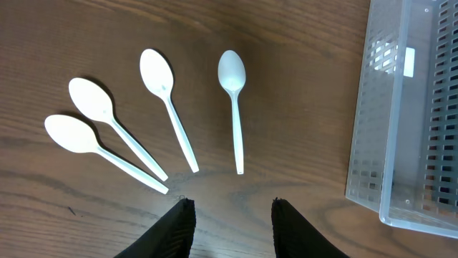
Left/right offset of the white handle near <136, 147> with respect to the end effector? 0.121 meters to the left
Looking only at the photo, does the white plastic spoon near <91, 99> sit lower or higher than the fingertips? Higher
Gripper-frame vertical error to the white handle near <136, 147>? 0.079 meters down
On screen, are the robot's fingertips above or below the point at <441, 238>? Above
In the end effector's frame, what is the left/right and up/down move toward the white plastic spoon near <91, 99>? 0.177 meters to the left, 0.023 meters down
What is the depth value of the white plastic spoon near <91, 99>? Around 0.294 meters
